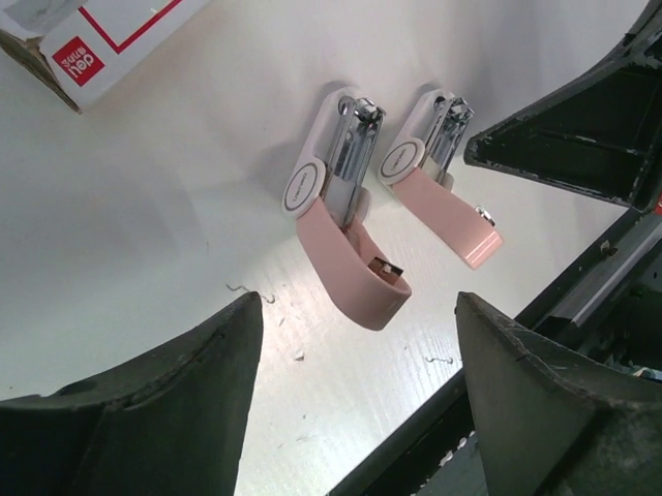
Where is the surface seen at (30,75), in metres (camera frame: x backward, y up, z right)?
(-0.140, 0.051, -0.089)

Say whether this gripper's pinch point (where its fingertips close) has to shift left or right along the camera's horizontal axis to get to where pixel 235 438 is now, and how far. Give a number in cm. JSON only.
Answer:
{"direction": "left", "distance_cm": 3.4}

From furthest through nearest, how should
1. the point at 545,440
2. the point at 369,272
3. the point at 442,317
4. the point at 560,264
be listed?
1. the point at 560,264
2. the point at 442,317
3. the point at 369,272
4. the point at 545,440

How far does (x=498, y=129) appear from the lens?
0.688 ft

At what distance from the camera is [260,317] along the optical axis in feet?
0.471

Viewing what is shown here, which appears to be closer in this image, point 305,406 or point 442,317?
point 305,406

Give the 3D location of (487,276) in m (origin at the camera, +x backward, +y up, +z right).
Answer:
(-0.262, -0.017, 0.095)

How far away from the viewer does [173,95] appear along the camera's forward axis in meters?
0.161

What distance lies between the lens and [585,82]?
0.620ft

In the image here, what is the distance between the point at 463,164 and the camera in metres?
0.243

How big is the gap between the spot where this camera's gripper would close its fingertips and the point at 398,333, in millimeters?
86

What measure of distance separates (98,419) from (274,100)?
147 millimetres

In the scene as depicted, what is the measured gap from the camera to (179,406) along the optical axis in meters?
0.082

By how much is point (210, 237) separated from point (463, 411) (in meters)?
0.189

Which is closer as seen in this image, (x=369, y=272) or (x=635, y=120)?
(x=369, y=272)

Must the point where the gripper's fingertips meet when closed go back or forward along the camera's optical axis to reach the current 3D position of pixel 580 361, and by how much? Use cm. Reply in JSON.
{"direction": "back", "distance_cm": 6.3}

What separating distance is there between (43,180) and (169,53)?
0.059 metres

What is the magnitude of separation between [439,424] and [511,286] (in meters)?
0.096

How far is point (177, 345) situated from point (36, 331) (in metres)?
0.074

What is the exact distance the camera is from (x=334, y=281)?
0.143 meters

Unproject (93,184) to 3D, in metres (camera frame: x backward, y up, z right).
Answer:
(-0.150, 0.021, -0.076)

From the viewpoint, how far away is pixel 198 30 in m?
0.163

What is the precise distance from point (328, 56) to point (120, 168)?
9.7 centimetres

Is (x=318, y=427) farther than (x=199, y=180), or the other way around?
(x=318, y=427)

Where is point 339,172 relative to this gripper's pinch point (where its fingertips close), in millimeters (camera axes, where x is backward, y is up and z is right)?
(-30, 49, -6)

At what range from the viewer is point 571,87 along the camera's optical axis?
19.3 cm

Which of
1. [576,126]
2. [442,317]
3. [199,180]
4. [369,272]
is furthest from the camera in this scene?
[442,317]
